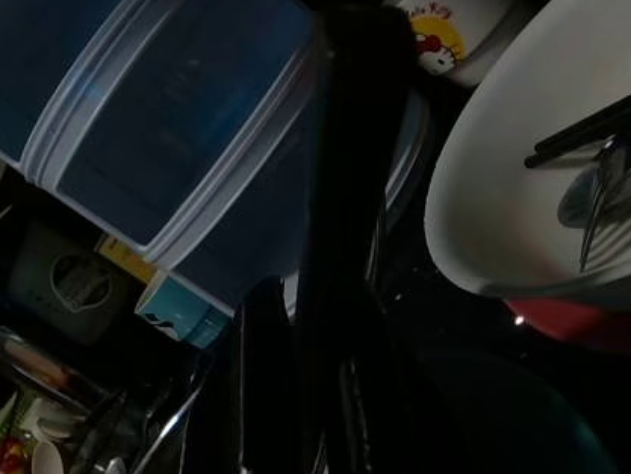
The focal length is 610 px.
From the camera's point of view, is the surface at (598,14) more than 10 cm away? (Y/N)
Y
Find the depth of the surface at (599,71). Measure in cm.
About 25 cm from the camera.
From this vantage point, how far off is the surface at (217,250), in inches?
17 in or so.
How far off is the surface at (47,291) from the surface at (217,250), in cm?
Around 29 cm, point to point.
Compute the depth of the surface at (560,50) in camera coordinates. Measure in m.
0.25 m.
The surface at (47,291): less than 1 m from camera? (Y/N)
Y
